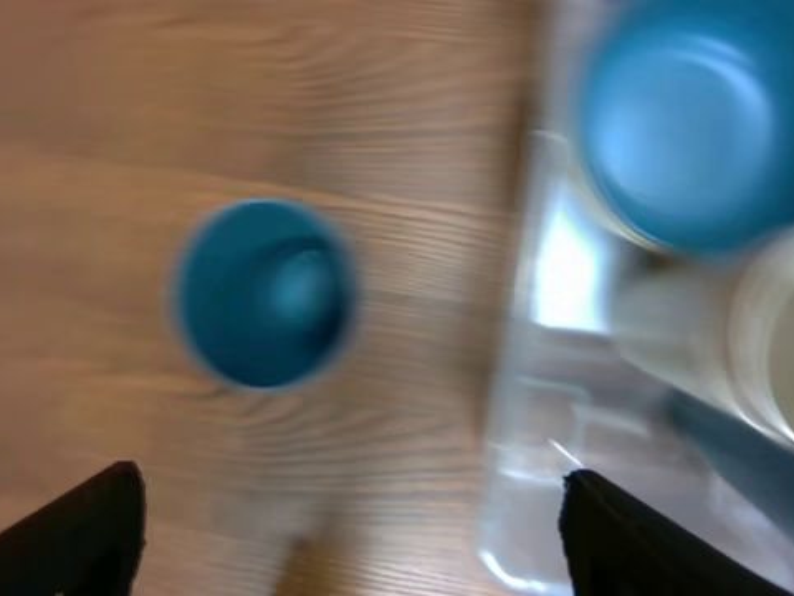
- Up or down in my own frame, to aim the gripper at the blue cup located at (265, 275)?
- In the end effector's frame, pointing straight at the blue cup located at (265, 275) requires the gripper to move down.
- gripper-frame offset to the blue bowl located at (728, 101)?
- Should be 9.8 in right, 1.4 in up and 12.2 in forward.
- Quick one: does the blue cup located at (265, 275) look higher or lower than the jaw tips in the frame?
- In the frame, the blue cup located at (265, 275) appears higher than the jaw tips.
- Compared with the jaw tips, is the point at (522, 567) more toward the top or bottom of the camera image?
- The point at (522, 567) is closer to the bottom edge than the jaw tips.
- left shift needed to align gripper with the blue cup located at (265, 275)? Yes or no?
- Yes.
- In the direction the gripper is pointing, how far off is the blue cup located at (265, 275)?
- Close to 10.9 in.
